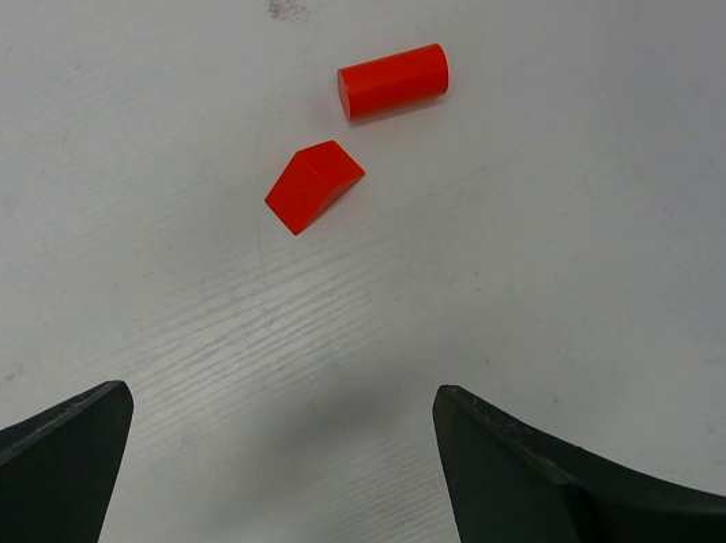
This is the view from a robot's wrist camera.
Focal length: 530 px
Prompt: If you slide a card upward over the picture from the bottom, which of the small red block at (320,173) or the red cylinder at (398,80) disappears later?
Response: the red cylinder

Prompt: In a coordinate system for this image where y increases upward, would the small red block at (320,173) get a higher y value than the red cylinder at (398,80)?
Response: no

